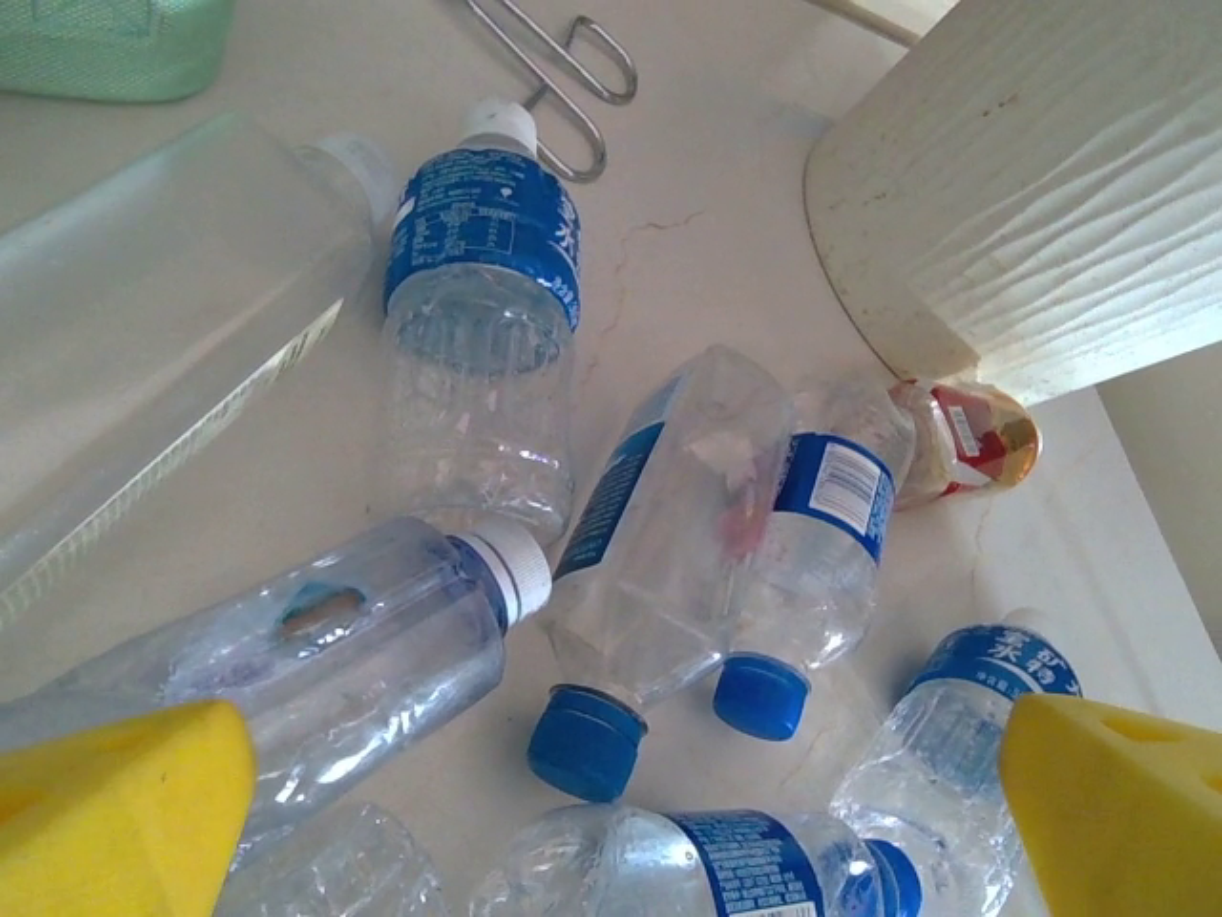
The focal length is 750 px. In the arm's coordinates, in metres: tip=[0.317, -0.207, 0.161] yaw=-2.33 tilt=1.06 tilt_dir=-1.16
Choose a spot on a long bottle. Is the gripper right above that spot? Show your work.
Long bottle: at (358, 650)
Going straight down, the gripper lands at: (370, 785)
Error right in the image ≈ -0.008 m
Error up in the image ≈ 0.028 m
Image right, in the arm's axes = (cos(yaw), sin(yaw)) = (cos(-2.33), sin(-2.33)) = (-0.688, -0.725)
Image up, in the arm's axes = (-sin(yaw), cos(yaw)) = (0.725, -0.688)
Move = error right × image right + error up × image up = -0.008 × (-0.688, -0.725) + 0.028 × (0.725, -0.688) = (0.026, -0.013) m
Goal = tip + move = (0.317, -0.207) + (0.026, -0.013) = (0.343, -0.220) m
Length of the move = √(0.026² + (-0.013)²) = 0.029 m
Lined up (within 0.02 m)? 0.029 ≥ 0.02, so no
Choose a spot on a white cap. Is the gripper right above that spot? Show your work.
White cap: at (510, 553)
Going straight down, the gripper lands at: (370, 785)
Error right in the image ≈ 0.032 m
Error up in the image ≈ 0.062 m
Image right, in the arm's axes = (cos(yaw), sin(yaw)) = (cos(-2.33), sin(-2.33)) = (-0.688, -0.725)
Image up, in the arm's axes = (-sin(yaw), cos(yaw)) = (0.725, -0.688)
Move = error right × image right + error up × image up = 0.032 × (-0.688, -0.725) + 0.062 × (0.725, -0.688) = (0.023, -0.066) m
Goal = tip + move = (0.317, -0.207) + (0.023, -0.066) = (0.340, -0.273) m
Length of the move = √(0.023² + (-0.066)²) = 0.070 m
Lined up (within 0.02 m)? 0.070 ≥ 0.02, so no
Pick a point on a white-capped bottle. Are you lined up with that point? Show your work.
White-capped bottle: at (485, 249)
Going straight down, the gripper lands at: (370, 785)
Error right in the image ≈ 0.007 m
Error up in the image ≈ 0.146 m
Image right, in the arm's axes = (cos(yaw), sin(yaw)) = (cos(-2.33), sin(-2.33)) = (-0.688, -0.725)
Image up, in the arm's axes = (-sin(yaw), cos(yaw)) = (0.725, -0.688)
Move = error right × image right + error up × image up = 0.007 × (-0.688, -0.725) + 0.146 × (0.725, -0.688) = (0.101, -0.106) m
Goal = tip + move = (0.317, -0.207) + (0.101, -0.106) = (0.418, -0.313) m
Length of the move = √(0.101² + (-0.106)²) = 0.146 m
Lined up (within 0.02 m)? 0.146 ≥ 0.02, so no
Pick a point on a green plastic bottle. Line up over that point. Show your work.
Green plastic bottle: at (83, 48)
Going straight down, the gripper lands at: (370, 785)
Error right in the image ≈ -0.106 m
Error up in the image ≈ 0.187 m
Image right, in the arm's axes = (cos(yaw), sin(yaw)) = (cos(-2.33), sin(-2.33)) = (-0.688, -0.725)
Image up, in the arm's axes = (-sin(yaw), cos(yaw)) = (0.725, -0.688)
Move = error right × image right + error up × image up = -0.106 × (-0.688, -0.725) + 0.187 × (0.725, -0.688) = (0.209, -0.052) m
Goal = tip + move = (0.317, -0.207) + (0.209, -0.052) = (0.526, -0.259) m
Length of the move = √(0.209² + (-0.052)²) = 0.215 m
Lined up before moving (within 0.02 m)? 0.215 ≥ 0.02, so no
